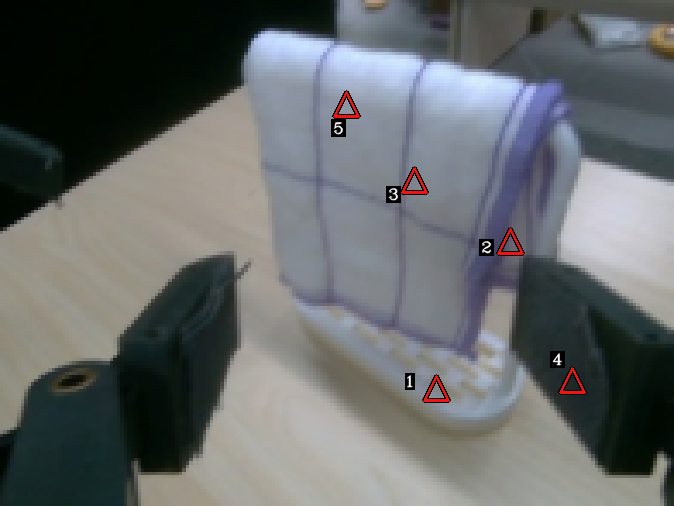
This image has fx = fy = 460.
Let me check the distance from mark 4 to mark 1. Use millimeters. It's about 187 millimetres.
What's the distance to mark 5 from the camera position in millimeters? Depth: 182 millimetres.
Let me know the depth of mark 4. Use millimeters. 85 millimetres or so.
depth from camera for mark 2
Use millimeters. That's 180 millimetres.
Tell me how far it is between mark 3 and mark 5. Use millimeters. My estimate is 40 millimetres.
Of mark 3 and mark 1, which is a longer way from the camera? Mark 1 lies farther out.
